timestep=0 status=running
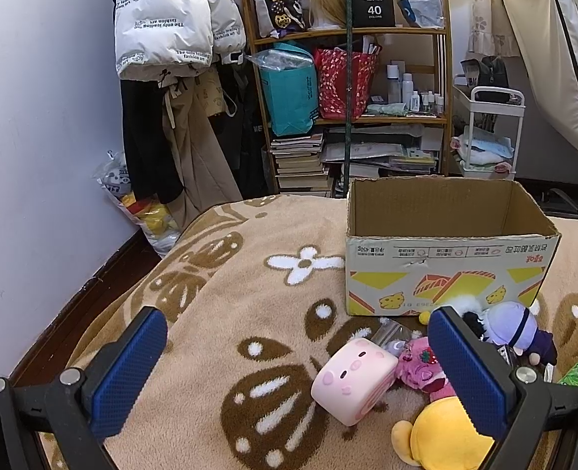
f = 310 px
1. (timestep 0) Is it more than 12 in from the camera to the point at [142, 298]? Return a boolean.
True
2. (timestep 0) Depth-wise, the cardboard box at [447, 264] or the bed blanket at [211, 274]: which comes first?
The cardboard box
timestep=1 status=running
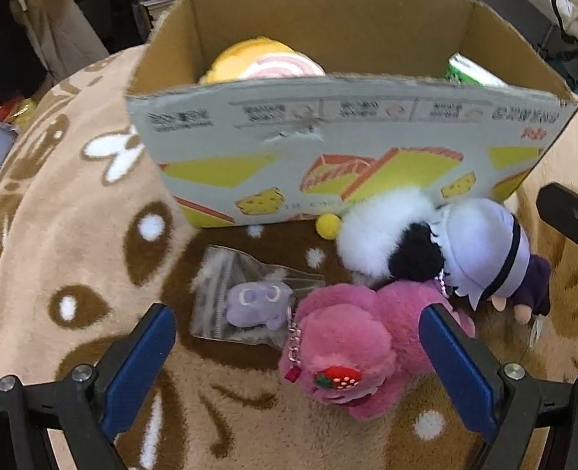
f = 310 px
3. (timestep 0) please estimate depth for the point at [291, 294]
15.3 in
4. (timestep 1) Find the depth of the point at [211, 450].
5.9 in
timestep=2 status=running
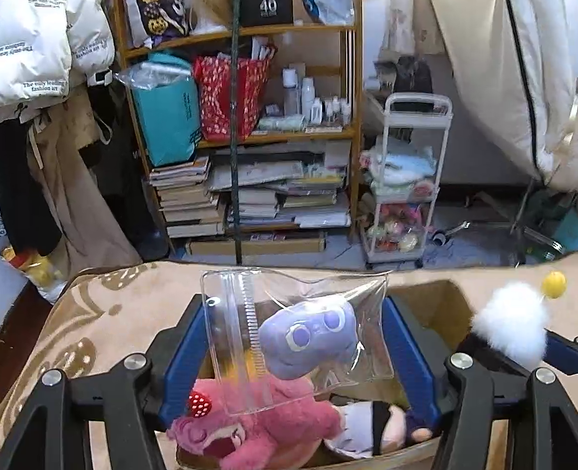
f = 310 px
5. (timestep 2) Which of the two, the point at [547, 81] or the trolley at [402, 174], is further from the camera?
The trolley at [402, 174]
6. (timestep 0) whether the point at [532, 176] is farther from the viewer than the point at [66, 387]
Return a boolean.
True
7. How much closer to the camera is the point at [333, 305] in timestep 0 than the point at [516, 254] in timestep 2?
20.9 in
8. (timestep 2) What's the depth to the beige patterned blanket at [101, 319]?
15.1 in
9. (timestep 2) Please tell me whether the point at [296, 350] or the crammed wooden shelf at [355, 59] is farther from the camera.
The crammed wooden shelf at [355, 59]
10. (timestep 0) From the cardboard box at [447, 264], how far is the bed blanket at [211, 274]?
13.1 in
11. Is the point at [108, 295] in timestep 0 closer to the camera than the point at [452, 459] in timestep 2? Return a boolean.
False
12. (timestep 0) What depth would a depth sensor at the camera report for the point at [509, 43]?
31.3 in
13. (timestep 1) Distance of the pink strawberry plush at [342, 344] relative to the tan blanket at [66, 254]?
8.3 in
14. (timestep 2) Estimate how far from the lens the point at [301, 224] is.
42.0 in
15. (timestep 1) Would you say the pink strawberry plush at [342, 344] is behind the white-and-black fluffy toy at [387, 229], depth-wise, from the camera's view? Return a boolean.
False
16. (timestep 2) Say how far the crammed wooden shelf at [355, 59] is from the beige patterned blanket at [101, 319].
33.3 in
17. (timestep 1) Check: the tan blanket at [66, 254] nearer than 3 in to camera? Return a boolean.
False
